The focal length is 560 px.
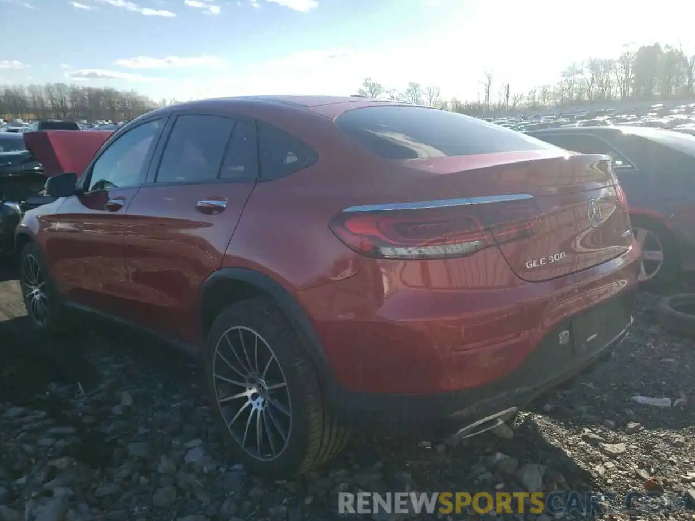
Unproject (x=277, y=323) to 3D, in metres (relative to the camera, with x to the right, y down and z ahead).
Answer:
(-0.29, 0.26, 2.34)

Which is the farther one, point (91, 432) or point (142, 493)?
point (91, 432)

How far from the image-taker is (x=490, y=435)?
2860mm

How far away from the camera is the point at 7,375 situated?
370 centimetres

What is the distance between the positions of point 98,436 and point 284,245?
1.60 m

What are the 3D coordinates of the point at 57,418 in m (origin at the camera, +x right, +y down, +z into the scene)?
(-1.62, 0.88, 3.15)

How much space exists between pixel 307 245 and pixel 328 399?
610 millimetres

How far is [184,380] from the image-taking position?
11.9 ft

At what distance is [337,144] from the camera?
2458 mm

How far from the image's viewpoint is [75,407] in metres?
3.30

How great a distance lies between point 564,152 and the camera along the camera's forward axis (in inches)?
106

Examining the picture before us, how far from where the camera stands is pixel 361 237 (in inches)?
80.1

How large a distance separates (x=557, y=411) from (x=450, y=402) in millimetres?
1373

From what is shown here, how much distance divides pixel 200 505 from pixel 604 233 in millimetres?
2140

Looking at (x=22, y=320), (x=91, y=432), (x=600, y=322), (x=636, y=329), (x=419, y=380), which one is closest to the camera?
(x=419, y=380)

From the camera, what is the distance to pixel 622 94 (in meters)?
75.9

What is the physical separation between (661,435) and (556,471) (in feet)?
2.29

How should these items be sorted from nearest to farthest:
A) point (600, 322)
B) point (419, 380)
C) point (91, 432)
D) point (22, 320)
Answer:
point (419, 380) < point (600, 322) < point (91, 432) < point (22, 320)

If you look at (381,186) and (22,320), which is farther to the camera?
(22,320)

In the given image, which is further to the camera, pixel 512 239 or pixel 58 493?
pixel 58 493

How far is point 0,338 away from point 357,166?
3636 millimetres

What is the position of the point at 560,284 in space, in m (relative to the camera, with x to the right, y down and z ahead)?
(0.84, 0.09, 2.22)

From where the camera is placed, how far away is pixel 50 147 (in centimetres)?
706
